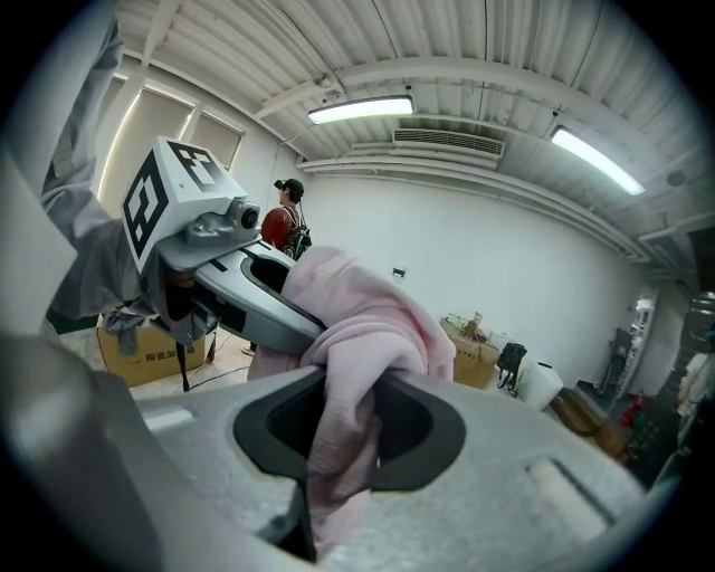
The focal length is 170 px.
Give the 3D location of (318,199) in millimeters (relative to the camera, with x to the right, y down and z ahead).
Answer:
(-675, -1622, 3084)

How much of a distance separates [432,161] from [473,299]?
73.95 inches

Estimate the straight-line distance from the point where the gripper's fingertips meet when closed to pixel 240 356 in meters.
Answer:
1.711

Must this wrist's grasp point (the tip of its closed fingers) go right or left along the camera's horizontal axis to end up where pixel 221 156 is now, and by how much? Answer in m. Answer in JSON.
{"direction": "left", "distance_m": 1.907}

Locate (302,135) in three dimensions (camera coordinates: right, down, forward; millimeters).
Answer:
(-836, -2395, 2184)

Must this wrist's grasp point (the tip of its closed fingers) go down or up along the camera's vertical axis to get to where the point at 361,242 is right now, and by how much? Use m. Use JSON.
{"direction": "up", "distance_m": 0.692}

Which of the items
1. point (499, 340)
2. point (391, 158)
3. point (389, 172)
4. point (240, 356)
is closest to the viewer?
point (240, 356)

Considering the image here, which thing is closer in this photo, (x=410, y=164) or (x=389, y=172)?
(x=410, y=164)

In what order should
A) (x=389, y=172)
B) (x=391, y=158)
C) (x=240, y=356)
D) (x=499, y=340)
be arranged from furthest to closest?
(x=389, y=172)
(x=391, y=158)
(x=499, y=340)
(x=240, y=356)

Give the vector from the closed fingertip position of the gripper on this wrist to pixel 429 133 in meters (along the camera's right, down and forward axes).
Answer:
(0.858, -1.713, 1.318)

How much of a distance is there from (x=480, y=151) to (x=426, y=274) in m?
1.680

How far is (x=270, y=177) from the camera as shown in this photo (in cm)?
243.4

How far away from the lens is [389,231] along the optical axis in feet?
8.216

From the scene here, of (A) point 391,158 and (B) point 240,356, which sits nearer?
(B) point 240,356

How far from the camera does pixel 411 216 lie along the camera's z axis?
2.339m

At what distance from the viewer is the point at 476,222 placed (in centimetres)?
194.1

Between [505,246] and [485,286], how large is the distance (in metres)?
0.618

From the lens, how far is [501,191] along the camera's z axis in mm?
1692

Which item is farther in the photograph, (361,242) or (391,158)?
(361,242)

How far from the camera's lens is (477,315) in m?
1.698

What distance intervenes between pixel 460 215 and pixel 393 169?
44.95 inches

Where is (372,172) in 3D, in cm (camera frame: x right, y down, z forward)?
(32.1, -182.4, 251.5)

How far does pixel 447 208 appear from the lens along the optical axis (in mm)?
2108

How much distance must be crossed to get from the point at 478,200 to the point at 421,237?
99.4 cm

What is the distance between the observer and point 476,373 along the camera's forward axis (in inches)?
51.84

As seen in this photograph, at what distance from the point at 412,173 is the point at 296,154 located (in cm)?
216.3

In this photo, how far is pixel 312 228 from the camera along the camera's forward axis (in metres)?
3.166
